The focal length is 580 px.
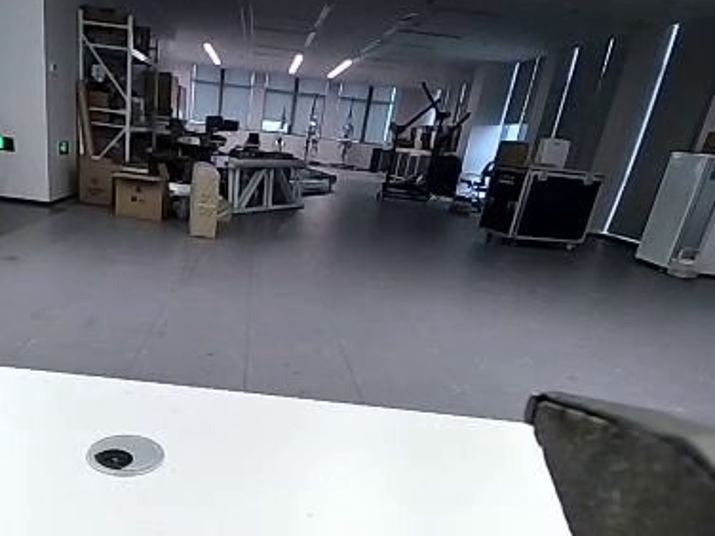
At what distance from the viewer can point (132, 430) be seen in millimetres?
427

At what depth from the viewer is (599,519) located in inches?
3.12

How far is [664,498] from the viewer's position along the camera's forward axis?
0.233ft

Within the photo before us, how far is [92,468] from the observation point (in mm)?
370

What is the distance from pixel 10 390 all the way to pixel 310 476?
27.3cm

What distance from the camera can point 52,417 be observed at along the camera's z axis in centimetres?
42.3

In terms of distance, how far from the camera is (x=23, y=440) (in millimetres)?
387

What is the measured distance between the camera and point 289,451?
0.442m

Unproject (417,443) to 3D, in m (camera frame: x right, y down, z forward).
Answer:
(0.052, 0.149, 0.488)

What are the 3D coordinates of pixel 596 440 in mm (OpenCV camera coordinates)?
(32, 24, 84)

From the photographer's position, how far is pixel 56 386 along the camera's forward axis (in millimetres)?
470

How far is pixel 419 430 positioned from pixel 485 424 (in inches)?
2.88

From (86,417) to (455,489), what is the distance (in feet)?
0.981

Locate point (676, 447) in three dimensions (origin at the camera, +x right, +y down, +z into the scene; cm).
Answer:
(3.6, 2.1, 7.1)

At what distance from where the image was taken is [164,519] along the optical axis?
335mm
